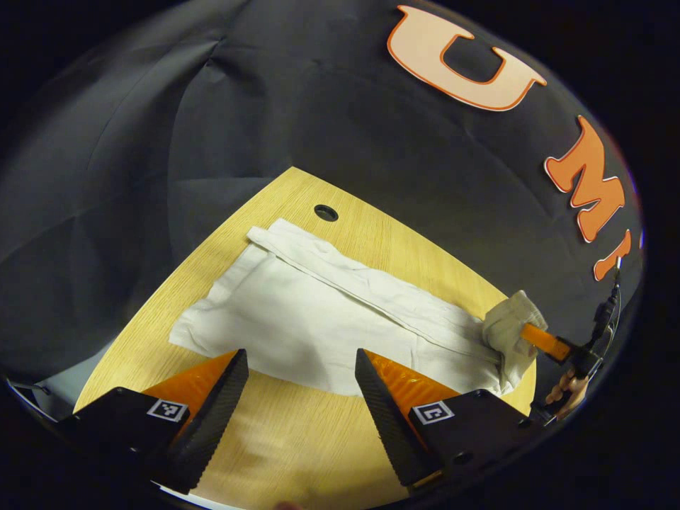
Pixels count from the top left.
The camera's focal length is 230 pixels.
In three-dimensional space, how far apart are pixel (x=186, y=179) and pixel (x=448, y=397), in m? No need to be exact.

Around 0.59 m.

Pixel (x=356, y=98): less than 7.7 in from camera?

No.

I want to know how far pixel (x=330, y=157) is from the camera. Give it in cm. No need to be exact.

Around 44 cm.

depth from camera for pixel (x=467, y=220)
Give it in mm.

Around 467 mm.

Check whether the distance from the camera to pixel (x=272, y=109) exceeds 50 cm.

No.

